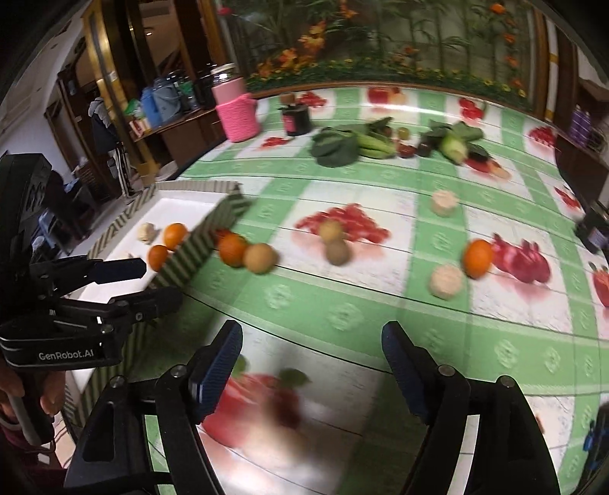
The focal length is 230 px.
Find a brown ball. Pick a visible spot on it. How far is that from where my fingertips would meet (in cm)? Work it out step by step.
Where the fingertips would meet: pixel (312, 326), depth ≈ 12.9 cm
Brown ball: pixel (261, 258), depth ≈ 19.5 cm
Ahead = object depth − fingertip depth = 19.5 − 12.9 = 6.6 cm
Right of the fingertips ≈ -4.3 cm
Down from the fingertips ≈ -3.9 cm
Straight-line distance = √(ahead² + right² + down²) = √(6.6² + (-4.3)² + (-3.9)²) = 8.8 cm
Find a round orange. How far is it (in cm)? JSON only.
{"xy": [174, 232], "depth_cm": 22.8}
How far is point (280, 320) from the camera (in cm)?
17.7
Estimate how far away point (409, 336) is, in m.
0.151
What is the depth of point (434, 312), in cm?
15.8
